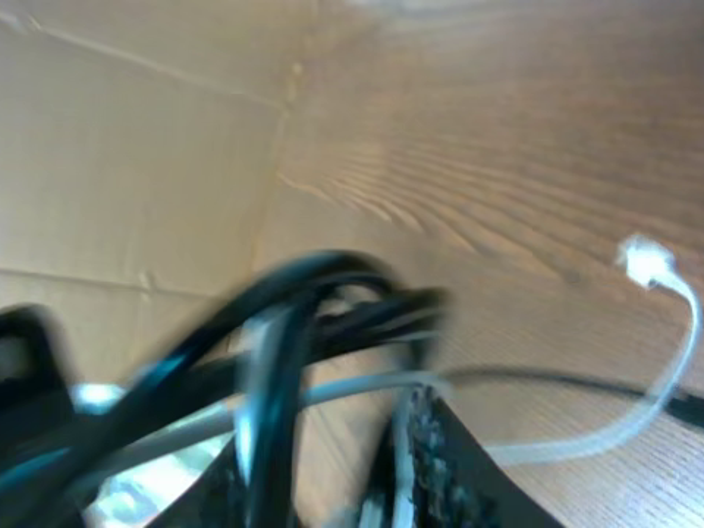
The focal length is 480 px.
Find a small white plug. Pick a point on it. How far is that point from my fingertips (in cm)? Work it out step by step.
Where the fingertips would meet: at (339, 436), depth ≈ 9.5 cm
Small white plug: at (646, 258), depth ≈ 26.6 cm
Forward = object depth − fingertip depth = 26.6 − 9.5 = 17.1 cm
Right of the fingertips ≈ 17.3 cm
Down from the fingertips ≈ -3.7 cm
Total distance = √(forward² + right² + down²) = √(17.1² + 17.3² + (-3.7)²) = 24.6 cm
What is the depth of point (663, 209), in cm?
26.2
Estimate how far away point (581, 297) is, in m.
0.297
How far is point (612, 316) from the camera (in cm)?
27.8
